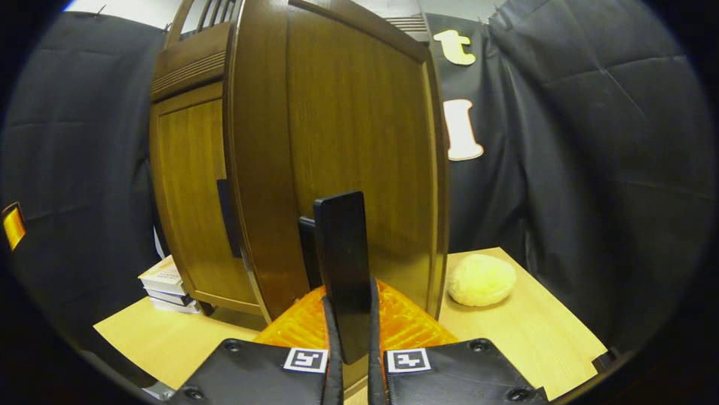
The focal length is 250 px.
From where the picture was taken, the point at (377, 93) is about 0.208 meters away.
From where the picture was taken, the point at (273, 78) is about 0.127 meters away.
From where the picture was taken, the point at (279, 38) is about 0.122 meters away.
